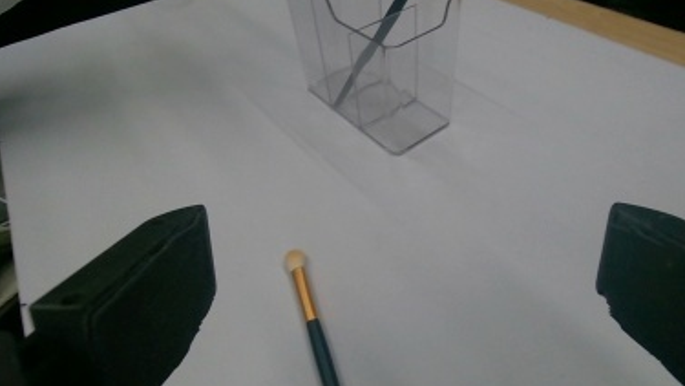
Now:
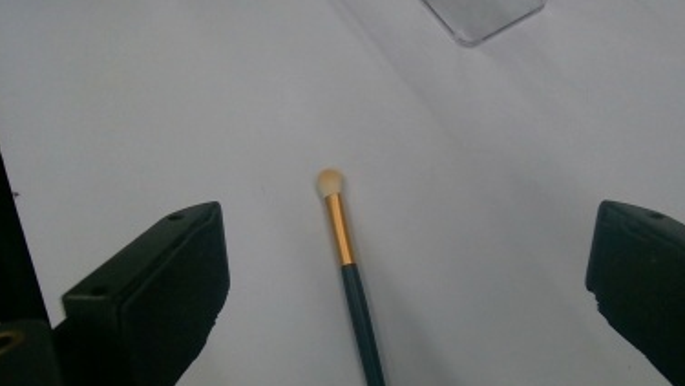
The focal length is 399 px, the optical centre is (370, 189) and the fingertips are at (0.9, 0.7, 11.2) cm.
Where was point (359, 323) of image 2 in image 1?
[323, 366]
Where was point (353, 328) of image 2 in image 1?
[317, 371]
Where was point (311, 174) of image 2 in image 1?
[278, 256]
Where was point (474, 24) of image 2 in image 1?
[399, 139]
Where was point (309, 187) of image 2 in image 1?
[277, 266]
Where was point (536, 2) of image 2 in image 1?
[443, 121]
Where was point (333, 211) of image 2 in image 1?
[298, 281]
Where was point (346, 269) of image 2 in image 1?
[310, 324]
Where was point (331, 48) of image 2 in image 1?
[292, 167]
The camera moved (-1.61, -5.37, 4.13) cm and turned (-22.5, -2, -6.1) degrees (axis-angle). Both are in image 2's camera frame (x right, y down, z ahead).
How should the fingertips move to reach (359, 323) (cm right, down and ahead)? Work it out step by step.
Same point in image 1: (323, 366)
Lens distortion: small
With the camera's turn undone = (323, 366) rotated by (22.5, 2, 6.1) degrees = (332, 194)
Disparity in y = 194 - 323 = -129 px
Pixels from centre = 194 - 189 = 5 px
Depth = (focal length * move down - pixels from centre * move ahead) / disparity = (399 * (-5.37) - 5 * 4.13) / (-129) = (-2142.63 - 20.65) / (-129) = -2163.28 / (-129) = 16.8 cm
Right of the camera = (x - centre x) * depth / focal length = (359 - 370) * 16.8 / 399 = -0.5 cm
Down from the camera = (y - centre y) * depth / focal length = (323 - 189) * 16.8 / 399 = 5.6 cm
Offset = (right, down, depth) - fingertips = (-0.5, 5.6, 16.8) - (0.9, 0.7, 11.2) = (-1.4, 4.9, 5.6) cm
Is that point where the fingertips would close? no
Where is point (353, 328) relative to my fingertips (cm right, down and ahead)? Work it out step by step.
Same point in image 1: (317, 371)
Lens distortion: small
With the camera's turn undone = (317, 371) rotated by (22.5, 2, 6.1) degrees = (326, 198)
Disparity in y = 198 - 328 = -130 px
Pixels from centre = 198 - 189 = 9 px
Depth = (focal length * move down - pixels from centre * move ahead) / disparity = (399 * (-5.37) - 9 * 4.13) / (-130) = (-2142.63 - 37.17) / (-130) = -2179.8 / (-130) = 16.8 cm
Right of the camera = (x - centre x) * depth / focal length = (353 - 370) * 16.8 / 399 = -0.7 cm
Down from the camera = (y - centre y) * depth / focal length = (328 - 189) * 16.8 / 399 = 5.9 cm
Offset = (right, down, depth) - fingertips = (-0.7, 5.9, 16.8) - (0.9, 0.7, 11.2) = (-1.6, 5.2, 5.6) cm
Is that point where the fingertips would close? no
